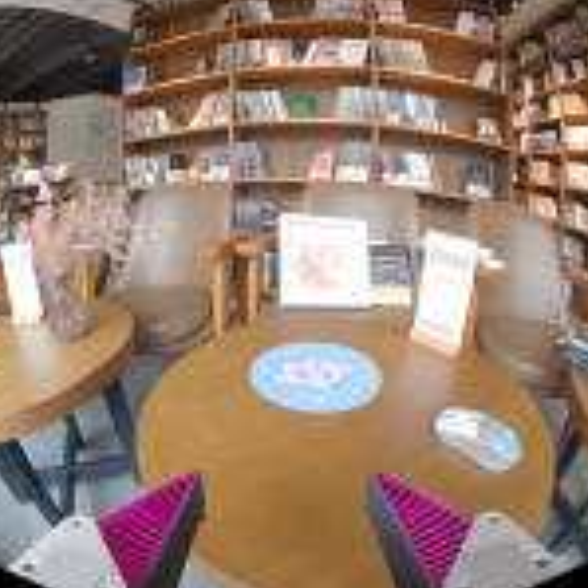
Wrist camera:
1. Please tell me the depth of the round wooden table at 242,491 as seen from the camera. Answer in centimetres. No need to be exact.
31cm
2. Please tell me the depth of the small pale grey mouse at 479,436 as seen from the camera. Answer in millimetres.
342mm
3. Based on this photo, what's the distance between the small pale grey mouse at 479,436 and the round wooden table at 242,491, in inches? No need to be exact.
11in
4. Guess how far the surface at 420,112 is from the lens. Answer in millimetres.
1748mm
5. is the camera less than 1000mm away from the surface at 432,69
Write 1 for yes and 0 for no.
0
